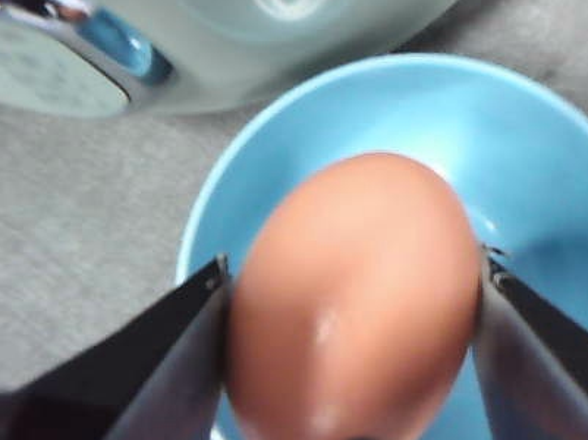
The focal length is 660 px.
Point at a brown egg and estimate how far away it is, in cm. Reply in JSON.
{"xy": [355, 308], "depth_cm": 10.3}
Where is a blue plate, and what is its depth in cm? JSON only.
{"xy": [550, 191], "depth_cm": 18.7}
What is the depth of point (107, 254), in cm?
22.7
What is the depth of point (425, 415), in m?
0.109
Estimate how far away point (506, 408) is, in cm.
11.0
